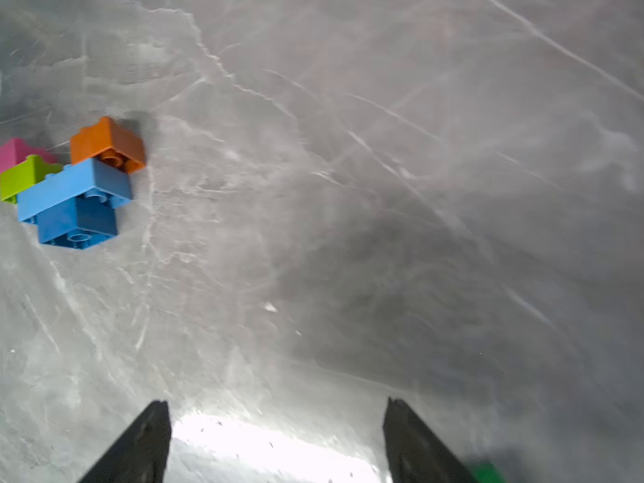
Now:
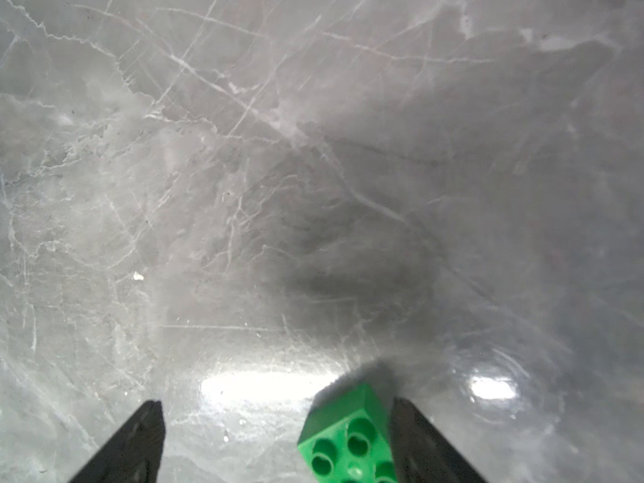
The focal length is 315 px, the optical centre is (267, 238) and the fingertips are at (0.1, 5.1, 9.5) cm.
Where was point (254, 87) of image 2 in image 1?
[424, 177]
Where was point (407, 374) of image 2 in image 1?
[535, 466]
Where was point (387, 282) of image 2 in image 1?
[526, 375]
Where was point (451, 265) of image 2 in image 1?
[594, 376]
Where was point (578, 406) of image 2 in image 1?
out of view
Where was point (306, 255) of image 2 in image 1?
[449, 331]
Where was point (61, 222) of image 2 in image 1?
[202, 239]
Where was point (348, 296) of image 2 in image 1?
[485, 379]
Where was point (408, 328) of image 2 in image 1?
[541, 423]
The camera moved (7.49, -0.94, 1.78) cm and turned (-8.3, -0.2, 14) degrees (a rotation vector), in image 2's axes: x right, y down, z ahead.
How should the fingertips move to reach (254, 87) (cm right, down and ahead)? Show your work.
In image 1: (424, 177)
Lens distortion: small
With the camera's turn undone = (424, 177) rotated by (8.3, 0.2, -14) degrees = (407, 89)
Parallax in x = 407 - 254 = 153 px
Pixels from centre = 407 - 267 = 140 px
Depth = (focal length * move right - pixels from centre * move ahead) / parallax = (315 * 7.49 - 140 * 1.78) / 153 = (2359.35 - 249.2) / 153 = 2110.15 / 153 = 13.8 cm
Right of the camera: about -0.6 cm
Down from the camera: about -6.2 cm
Offset = (right, down, depth) - fingertips = (-0.6, -6.2, 13.8) - (0.1, 5.1, 9.5) = (-0.7, -11.3, 4.3) cm
Between the fingers? no
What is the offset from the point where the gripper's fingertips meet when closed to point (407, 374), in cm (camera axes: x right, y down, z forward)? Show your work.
In image 1: (535, 466)
Lens distortion: small
With the camera's turn undone = (535, 466) rotated by (8.3, 0.2, -14) degrees = (556, 340)
Parallax in x = 556 - 407 = 149 px
Pixels from centre = 556 - 267 = 289 px
Depth = (focal length * move right - pixels from centre * move ahead) / parallax = (315 * 7.49 - 289 * 1.78) / 149 = (2359.35 - 514.42) / 149 = 1844.93 / 149 = 12.4 cm
Right of the camera: about 5.5 cm
Down from the camera: about 5.0 cm
Offset = (right, down, depth) - fingertips = (5.5, 5.0, 12.4) - (0.1, 5.1, 9.5) = (5.4, -0.1, 2.9) cm
Between the fingers? no
